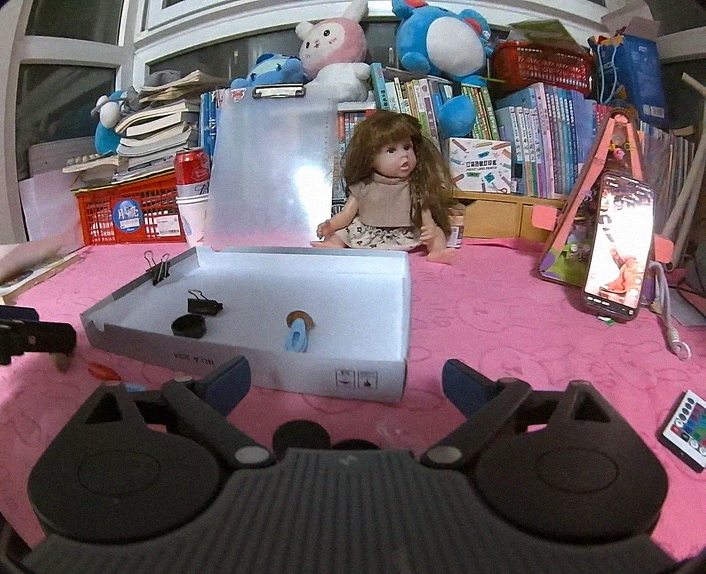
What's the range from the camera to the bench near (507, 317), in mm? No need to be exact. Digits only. 313
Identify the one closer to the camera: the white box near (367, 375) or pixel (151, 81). white box near (367, 375)
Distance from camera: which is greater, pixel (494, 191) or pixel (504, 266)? pixel (494, 191)
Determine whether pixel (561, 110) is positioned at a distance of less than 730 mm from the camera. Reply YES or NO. YES
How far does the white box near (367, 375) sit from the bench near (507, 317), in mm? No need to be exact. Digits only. 192
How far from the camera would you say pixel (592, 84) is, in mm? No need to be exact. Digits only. 466
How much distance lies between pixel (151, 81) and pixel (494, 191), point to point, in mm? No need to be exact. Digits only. 824
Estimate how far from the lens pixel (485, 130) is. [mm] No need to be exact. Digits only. 557
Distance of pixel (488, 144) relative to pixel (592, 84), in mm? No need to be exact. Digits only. 334
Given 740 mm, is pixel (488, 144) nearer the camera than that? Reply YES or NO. YES
